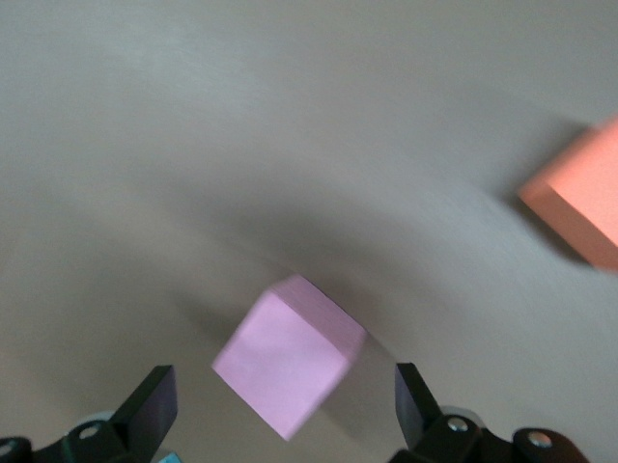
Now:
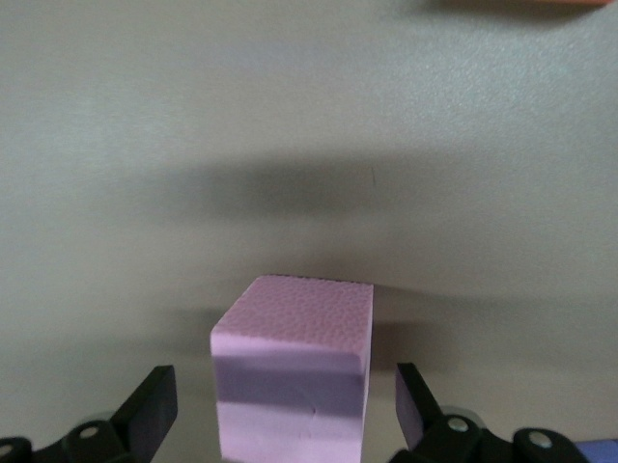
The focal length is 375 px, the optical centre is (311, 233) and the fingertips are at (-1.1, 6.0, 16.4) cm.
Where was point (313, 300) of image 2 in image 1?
[327, 311]
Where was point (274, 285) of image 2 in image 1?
[305, 286]
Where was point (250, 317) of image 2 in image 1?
[290, 296]
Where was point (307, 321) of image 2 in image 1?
[321, 321]
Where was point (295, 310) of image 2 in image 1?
[316, 310]
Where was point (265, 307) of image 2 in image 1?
[299, 295]
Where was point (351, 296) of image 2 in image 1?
[350, 325]
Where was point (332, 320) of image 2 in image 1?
[336, 331]
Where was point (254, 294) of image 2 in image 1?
[293, 282]
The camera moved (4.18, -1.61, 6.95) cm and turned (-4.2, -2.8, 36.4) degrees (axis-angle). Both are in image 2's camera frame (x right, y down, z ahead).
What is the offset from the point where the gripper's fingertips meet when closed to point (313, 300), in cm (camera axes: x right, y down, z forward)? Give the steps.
Match in image 1: (327, 311)
Lens distortion: small
With the camera's turn undone = (327, 311) rotated by (4.2, 2.8, -36.4) degrees = (379, 255)
Disparity in x = 379 - 313 = 66 px
Pixels from centre = 379 - 311 = 68 px
Depth = (focal length * move right - pixels from centre * move ahead) / disparity = (375 * 4.18 - 68 * 6.95) / 66 = (1567.5 - 472.6) / 66 = 1094.9 / 66 = 16.6 cm
Right of the camera = (x - centre x) * depth / focal length = (313 - 311) * 16.6 / 375 = 0.1 cm
Down from the camera = (y - centre y) * depth / focal length = (300 - 233) * 16.6 / 375 = 3.0 cm
From the fingertips = (right, down, depth) - fingertips = (0.1, 3.0, 16.6) - (-1.1, 6.0, 16.4) = (1.2, -3.0, 0.2) cm
Would closing now pinch that exact spot? no
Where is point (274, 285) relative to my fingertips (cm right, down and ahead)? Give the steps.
Match in image 1: (305, 286)
Lens distortion: small
With the camera's turn undone = (305, 286) rotated by (4.2, 2.8, -36.4) degrees = (346, 248)
Disparity in x = 346 - 274 = 72 px
Pixels from centre = 346 - 311 = 35 px
Depth = (focal length * move right - pixels from centre * move ahead) / disparity = (375 * 4.18 - 35 * 6.95) / 72 = (1567.5 - 243.25) / 72 = 1324.25 / 72 = 18.4 cm
Right of the camera = (x - centre x) * depth / focal length = (274 - 311) * 18.4 / 375 = -1.8 cm
Down from the camera = (y - centre y) * depth / focal length = (285 - 233) * 18.4 / 375 = 2.6 cm
From the fingertips = (right, down, depth) - fingertips = (-1.8, 2.6, 18.4) - (-1.1, 6.0, 16.4) = (-0.7, -3.4, 2.0) cm
Would closing now pinch that exact spot? no
